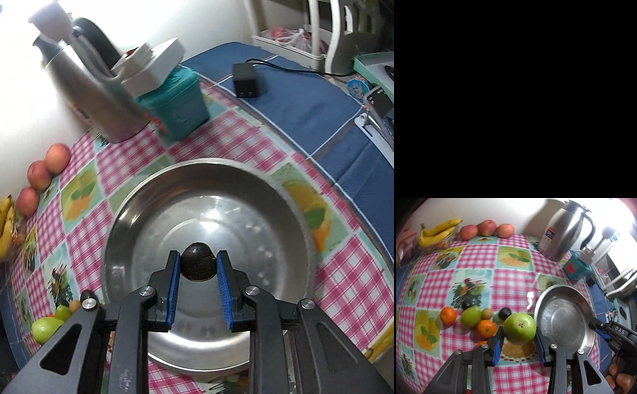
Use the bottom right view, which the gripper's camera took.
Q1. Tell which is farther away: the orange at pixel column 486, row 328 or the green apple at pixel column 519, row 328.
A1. The orange

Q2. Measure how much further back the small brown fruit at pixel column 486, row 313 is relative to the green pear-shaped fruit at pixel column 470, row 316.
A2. Approx. 2.5 centimeters

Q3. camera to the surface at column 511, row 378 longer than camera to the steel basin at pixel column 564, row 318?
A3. No

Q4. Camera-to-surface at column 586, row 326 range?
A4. Approx. 24.6 centimeters

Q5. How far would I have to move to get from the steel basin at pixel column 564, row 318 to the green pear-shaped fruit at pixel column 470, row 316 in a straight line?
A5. Approx. 24.0 centimeters

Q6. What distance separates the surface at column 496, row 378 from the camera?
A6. Approx. 14.9 centimeters

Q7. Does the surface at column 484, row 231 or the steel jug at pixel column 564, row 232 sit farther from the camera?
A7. The surface at column 484, row 231

